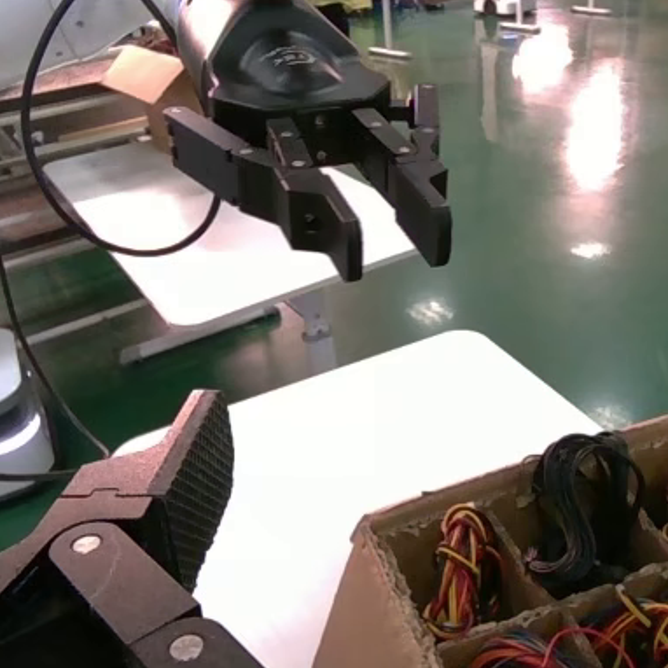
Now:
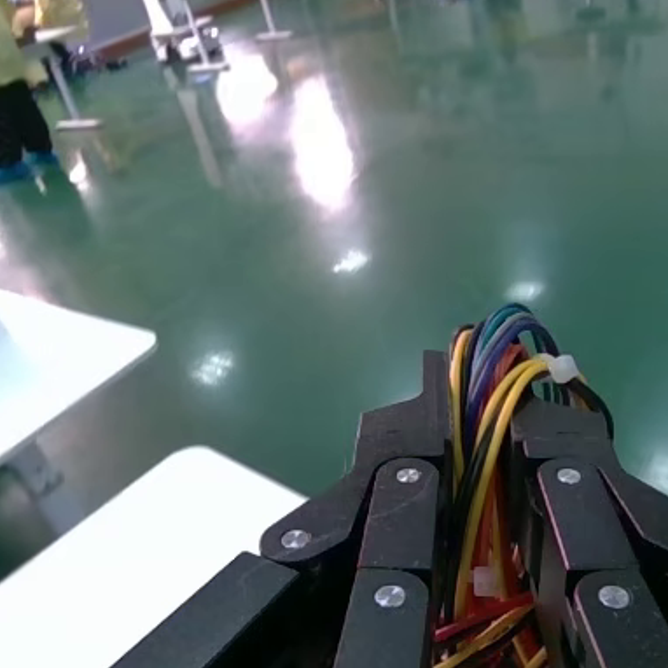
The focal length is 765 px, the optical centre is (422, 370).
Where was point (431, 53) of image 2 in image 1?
out of view
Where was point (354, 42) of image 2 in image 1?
[664, 34]
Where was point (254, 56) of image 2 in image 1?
[561, 27]
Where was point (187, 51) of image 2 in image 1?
[504, 8]
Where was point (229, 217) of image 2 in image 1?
[504, 167]
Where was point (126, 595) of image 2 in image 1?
[389, 429]
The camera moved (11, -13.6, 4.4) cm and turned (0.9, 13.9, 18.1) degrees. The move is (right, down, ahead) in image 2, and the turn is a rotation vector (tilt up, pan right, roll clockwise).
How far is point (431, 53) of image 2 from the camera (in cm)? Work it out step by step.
In image 1: out of view, so can't triangulate
Depth ≈ 563.6 cm
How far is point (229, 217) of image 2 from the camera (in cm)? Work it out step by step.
In image 1: (504, 167)
Lens distortion: small
Corrected for the turn = (504, 167) rotated by (-0.9, -13.9, -18.1) degrees = (254, 191)
Parallax in y = 191 − 217 = -26 px
Pixels from centre = 191 − 370 = -179 px
Depth = (focal length × move down − pixels from centre × move ahead) ÷ parallax = (765 × (-13.6) − (-179) × 4.4) ÷ (-26) = (-10404 − (-787.6)) ÷ (-26) = -9616.4 ÷ (-26) = 369.9 cm
